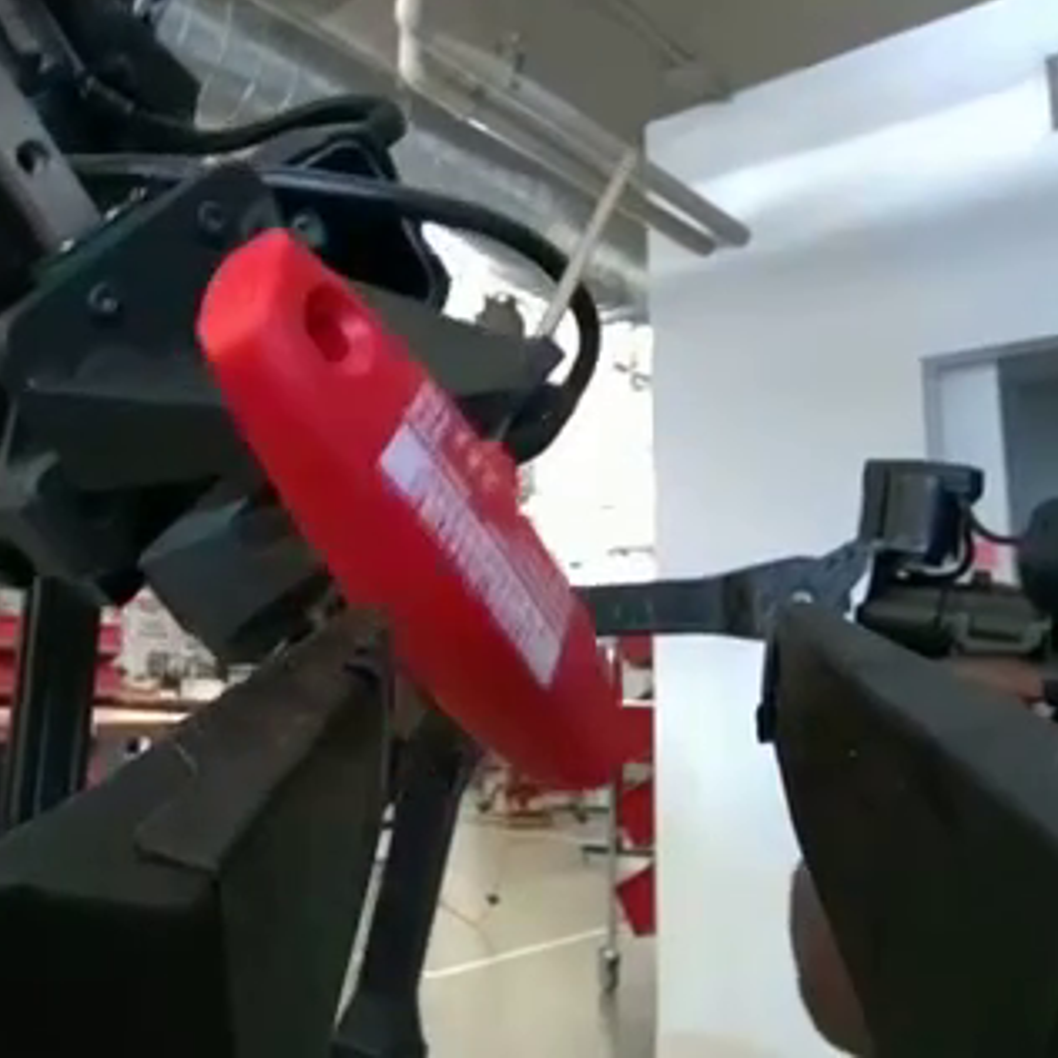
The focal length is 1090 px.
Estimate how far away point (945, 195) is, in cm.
329.0
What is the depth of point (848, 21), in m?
3.37
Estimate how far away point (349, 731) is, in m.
0.08
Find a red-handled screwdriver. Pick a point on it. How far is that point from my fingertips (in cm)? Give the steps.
Where the fingertips would meet: at (596, 654), depth ~ 11.0 cm
Red-handled screwdriver: at (406, 507), depth ~ 11.0 cm
Ahead = object depth - fingertip depth = 11.0 - 11.0 = 0.0 cm
Right of the fingertips ~ -1.9 cm
Down from the fingertips ~ -1.5 cm
Distance = sqrt(ahead**2 + right**2 + down**2) = sqrt(0.0**2 + (-1.9)**2 + (-1.5)**2) = 2.4 cm
